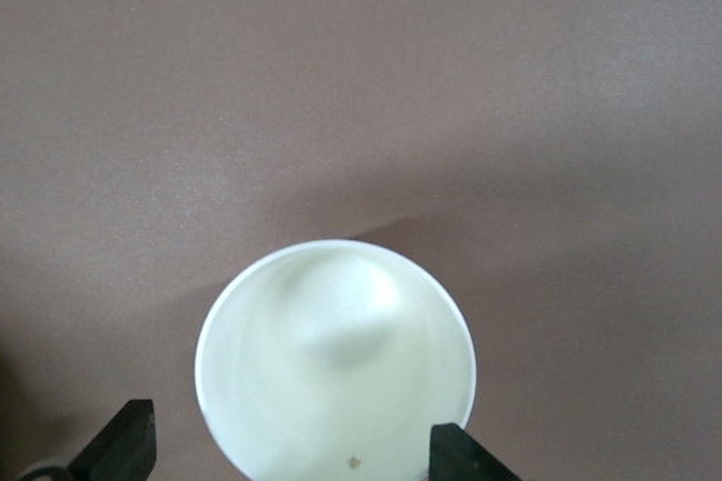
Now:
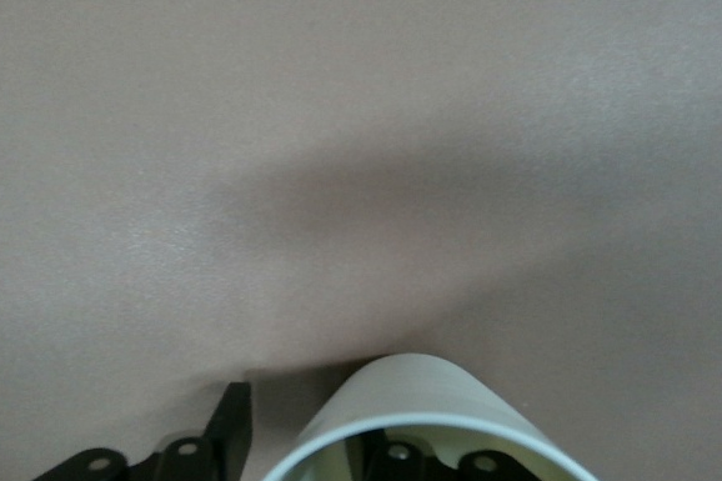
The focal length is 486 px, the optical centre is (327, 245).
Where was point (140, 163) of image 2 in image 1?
[131, 1]
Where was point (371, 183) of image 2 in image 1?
[311, 16]
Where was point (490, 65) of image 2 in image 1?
out of view
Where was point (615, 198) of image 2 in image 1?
[503, 27]
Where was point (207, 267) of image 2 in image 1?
[183, 84]
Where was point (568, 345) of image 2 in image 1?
[467, 146]
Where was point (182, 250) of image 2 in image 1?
[164, 71]
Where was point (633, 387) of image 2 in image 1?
[519, 181]
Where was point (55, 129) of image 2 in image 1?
out of view
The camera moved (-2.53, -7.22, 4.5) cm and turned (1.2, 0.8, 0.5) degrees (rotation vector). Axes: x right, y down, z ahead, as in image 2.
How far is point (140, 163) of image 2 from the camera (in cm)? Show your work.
Same point in image 1: (131, 1)
Lens distortion: small
With the camera's turn undone = (131, 1) rotated by (-1.2, -0.8, -0.5) degrees = (123, 14)
Shift in y = 14 − 163 = -149 px
Pixels from centre = 14 − 245 = -231 px
Depth = (focal length × move down − pixels from centre × move ahead) / shift = (486 × (-7.22) − (-231) × 4.5) / (-149) = (-3508.92 − (-1039.5)) / (-149) = -2469.42 / (-149) = 16.6 cm
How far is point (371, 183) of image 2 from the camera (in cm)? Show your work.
Same point in image 1: (311, 16)
Lens distortion: small
With the camera's turn undone = (311, 16) rotated by (-1.2, -0.8, -0.5) degrees = (302, 28)
Shift in y = 28 − 183 = -155 px
Pixels from centre = 28 − 245 = -217 px
Depth = (focal length × move down − pixels from centre × move ahead) / shift = (486 × (-7.22) − (-217) × 4.5) / (-155) = (-3508.92 − (-976.5)) / (-155) = -2532.42 / (-155) = 16.3 cm
